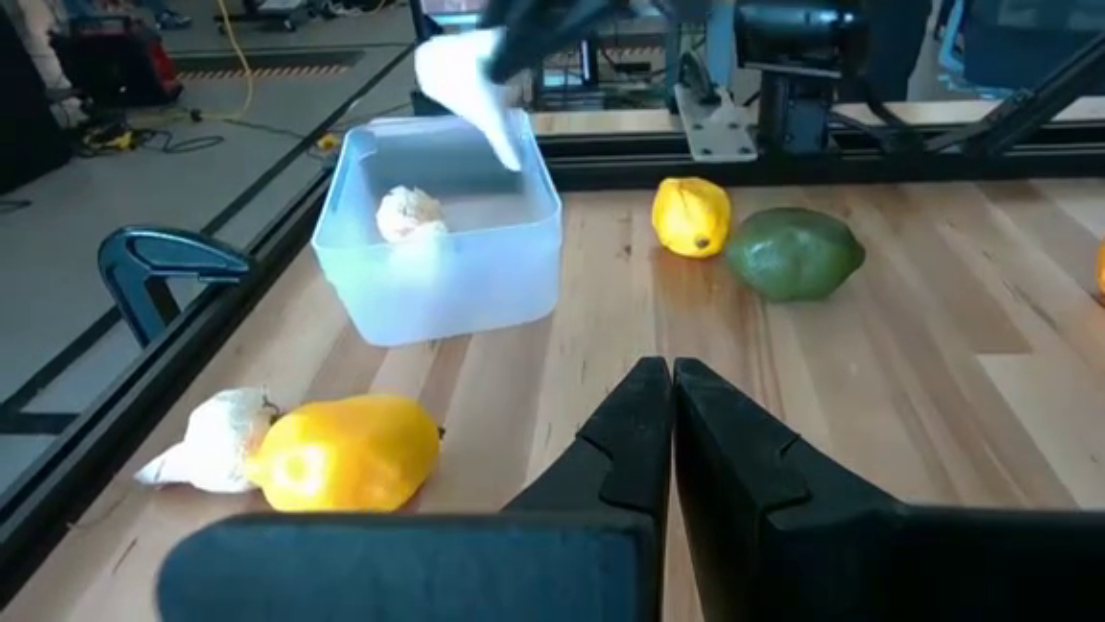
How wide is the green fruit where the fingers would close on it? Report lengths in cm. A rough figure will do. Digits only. 6
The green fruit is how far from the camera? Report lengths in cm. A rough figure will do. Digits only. 34
